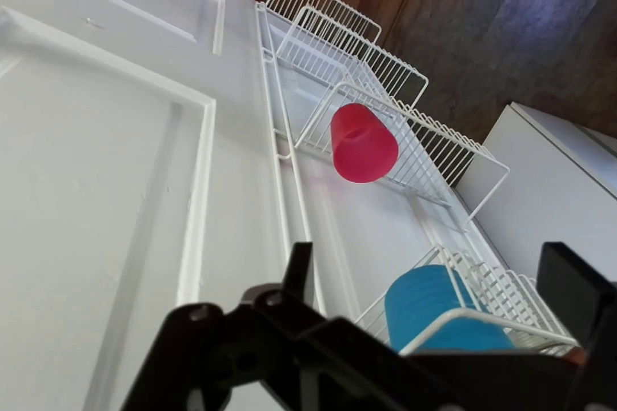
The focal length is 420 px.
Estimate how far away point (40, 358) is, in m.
0.218
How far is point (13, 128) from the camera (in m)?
0.327
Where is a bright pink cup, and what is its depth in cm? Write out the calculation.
Pixel: (362, 140)
Endpoints: (361, 104), (368, 181)
Apparent span = sqrt((368 - 361)^2 + (181 - 104)^2) = 77 px
True span ≈ 9.3 cm
Distance = focal length * true span / apparent span = 420 * 9.3 / 77 = 50.7 cm
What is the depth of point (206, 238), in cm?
34.2
